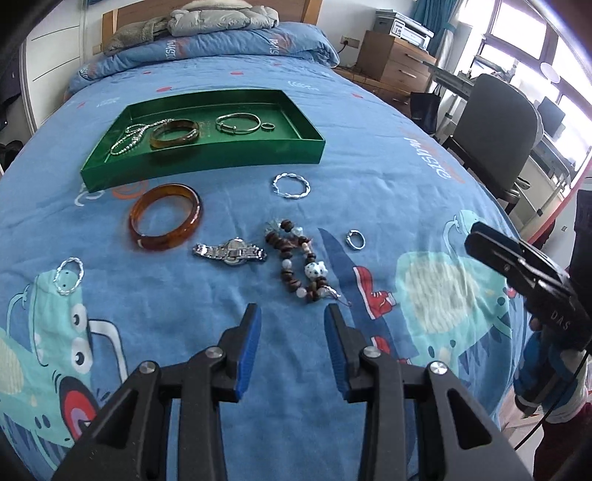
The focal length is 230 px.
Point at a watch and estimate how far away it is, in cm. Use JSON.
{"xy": [230, 252], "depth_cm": 17.7}
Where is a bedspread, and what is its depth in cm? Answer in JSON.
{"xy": [370, 177], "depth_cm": 28.0}
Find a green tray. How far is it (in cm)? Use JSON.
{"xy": [207, 163], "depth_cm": 22.5}
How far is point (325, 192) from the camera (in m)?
0.241
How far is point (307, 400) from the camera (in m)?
0.130
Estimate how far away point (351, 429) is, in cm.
12.2
